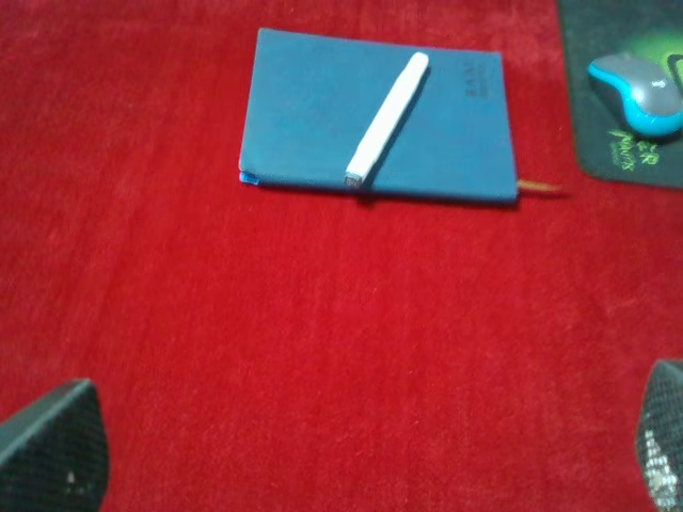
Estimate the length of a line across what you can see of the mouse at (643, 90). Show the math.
Real span ≈ 4.8 cm
Opposite edges: (622, 107), (666, 73)
Span in pixels = √((666 - 622)² + (107 - 73)²) = 56 px
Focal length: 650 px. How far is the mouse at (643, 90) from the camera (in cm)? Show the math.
Distance from the camera = focal length × real span / span in pixels = 650 × 4.8 / 56 = 55.7 cm
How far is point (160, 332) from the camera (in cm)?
42.2
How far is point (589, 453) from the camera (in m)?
0.40
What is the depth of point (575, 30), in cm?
63.0
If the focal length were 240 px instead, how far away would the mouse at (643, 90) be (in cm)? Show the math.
Distance from the camera = focal length × real span / span in pixels = 240 × 4.8 / 56 = 20.6 cm
